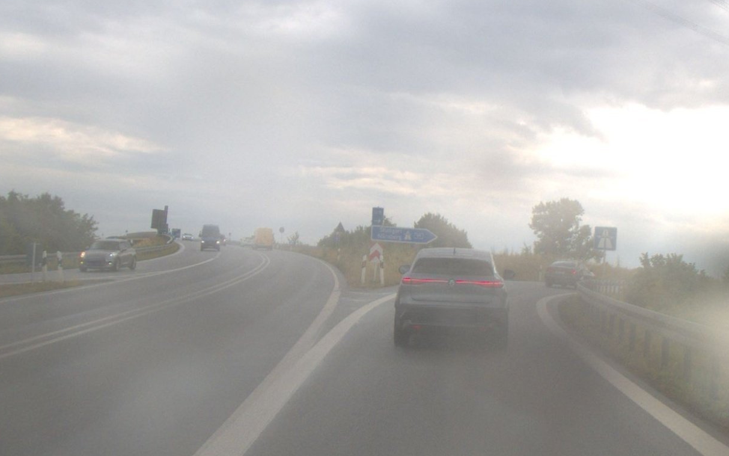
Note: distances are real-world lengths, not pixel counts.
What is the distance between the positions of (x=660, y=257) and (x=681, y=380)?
26.6 m

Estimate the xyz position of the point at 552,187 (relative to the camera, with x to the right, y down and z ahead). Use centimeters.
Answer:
(707, -144, 3610)

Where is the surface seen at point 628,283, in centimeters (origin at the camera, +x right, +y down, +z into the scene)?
(1042, 210, 3760)

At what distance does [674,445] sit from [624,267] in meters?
28.8

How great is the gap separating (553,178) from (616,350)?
21.3m

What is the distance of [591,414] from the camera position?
29.2ft

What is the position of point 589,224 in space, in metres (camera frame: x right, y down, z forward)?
(8.44, -0.14, 35.81)

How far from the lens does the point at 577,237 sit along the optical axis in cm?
3588

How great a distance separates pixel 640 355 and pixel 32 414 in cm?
977

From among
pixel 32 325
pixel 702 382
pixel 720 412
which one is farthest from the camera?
pixel 32 325

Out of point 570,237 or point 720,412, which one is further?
point 570,237

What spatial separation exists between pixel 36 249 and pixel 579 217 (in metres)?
18.8

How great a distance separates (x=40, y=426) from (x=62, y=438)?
12.7 inches

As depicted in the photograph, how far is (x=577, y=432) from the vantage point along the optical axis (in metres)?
7.98

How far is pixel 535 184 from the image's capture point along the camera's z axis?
35.9 metres

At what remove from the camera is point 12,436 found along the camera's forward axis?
307 inches

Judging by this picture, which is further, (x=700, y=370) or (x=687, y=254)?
(x=687, y=254)

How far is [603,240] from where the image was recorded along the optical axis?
3568 cm

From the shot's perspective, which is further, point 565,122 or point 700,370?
point 565,122

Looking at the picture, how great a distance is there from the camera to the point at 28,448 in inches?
282

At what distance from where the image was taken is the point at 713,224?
34602 millimetres

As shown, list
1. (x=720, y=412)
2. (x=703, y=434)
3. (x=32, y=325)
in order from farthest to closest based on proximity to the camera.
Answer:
(x=32, y=325)
(x=720, y=412)
(x=703, y=434)

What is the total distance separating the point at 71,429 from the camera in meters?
7.94
